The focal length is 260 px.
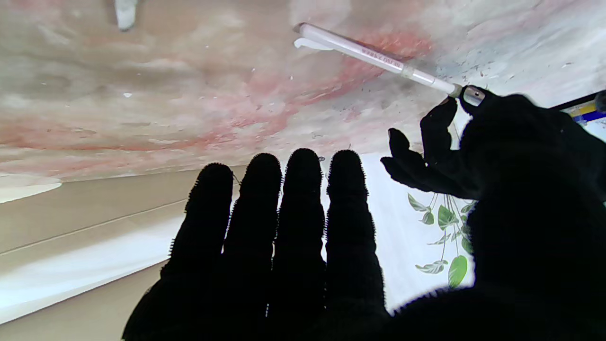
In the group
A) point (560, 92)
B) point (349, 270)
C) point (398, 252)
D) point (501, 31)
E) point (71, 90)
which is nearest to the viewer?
point (349, 270)

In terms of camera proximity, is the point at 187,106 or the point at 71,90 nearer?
the point at 71,90

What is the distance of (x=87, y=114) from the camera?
0.212 metres

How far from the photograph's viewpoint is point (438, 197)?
2.748ft

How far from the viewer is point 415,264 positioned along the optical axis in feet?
2.277

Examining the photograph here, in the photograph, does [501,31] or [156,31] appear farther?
[501,31]

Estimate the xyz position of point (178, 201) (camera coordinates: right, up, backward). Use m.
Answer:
(-0.196, -0.055, -0.439)

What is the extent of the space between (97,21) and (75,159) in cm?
23.9

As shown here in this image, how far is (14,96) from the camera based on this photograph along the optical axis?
168 mm

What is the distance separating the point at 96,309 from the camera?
0.339 m

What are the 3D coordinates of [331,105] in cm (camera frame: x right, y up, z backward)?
(4.4, 7.6, -30.9)

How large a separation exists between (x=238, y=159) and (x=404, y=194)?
0.523 m

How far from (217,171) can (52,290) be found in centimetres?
37.7

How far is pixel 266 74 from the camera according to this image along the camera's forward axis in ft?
0.690

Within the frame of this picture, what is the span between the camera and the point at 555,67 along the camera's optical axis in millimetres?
332

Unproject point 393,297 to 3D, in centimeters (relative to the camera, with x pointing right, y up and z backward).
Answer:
(24.0, -30.9, -62.4)

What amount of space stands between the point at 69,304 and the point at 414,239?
74.1cm

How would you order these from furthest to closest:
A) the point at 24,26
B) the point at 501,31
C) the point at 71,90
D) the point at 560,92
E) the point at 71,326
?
the point at 560,92, the point at 71,326, the point at 501,31, the point at 71,90, the point at 24,26

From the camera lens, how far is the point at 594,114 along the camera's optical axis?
813 millimetres

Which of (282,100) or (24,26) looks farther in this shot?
(282,100)

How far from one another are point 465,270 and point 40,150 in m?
1.010

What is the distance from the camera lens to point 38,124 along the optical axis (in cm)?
20.8

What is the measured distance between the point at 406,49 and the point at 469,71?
0.127 metres
